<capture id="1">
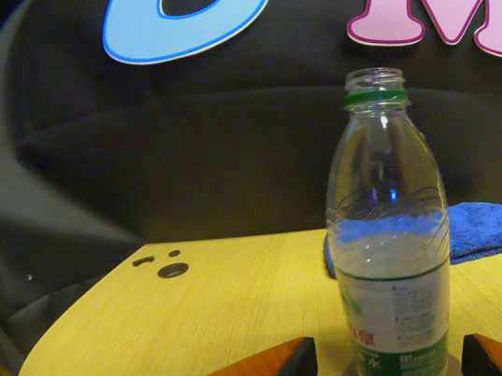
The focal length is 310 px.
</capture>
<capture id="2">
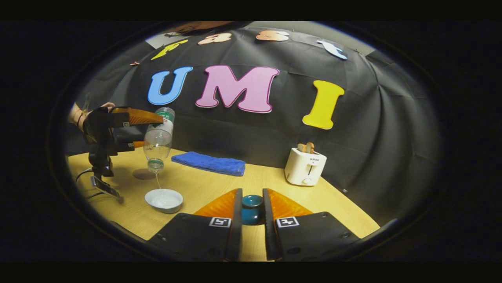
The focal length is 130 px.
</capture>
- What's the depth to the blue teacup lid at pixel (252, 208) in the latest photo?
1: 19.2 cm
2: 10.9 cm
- 2
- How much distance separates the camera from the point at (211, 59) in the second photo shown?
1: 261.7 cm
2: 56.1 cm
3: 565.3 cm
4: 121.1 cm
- 2
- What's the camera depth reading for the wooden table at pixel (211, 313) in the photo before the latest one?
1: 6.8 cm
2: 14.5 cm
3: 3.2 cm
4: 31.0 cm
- 4
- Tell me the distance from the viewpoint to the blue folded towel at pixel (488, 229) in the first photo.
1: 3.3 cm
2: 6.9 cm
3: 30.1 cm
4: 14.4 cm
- 3
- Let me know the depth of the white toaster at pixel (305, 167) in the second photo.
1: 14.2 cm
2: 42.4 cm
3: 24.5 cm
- 2
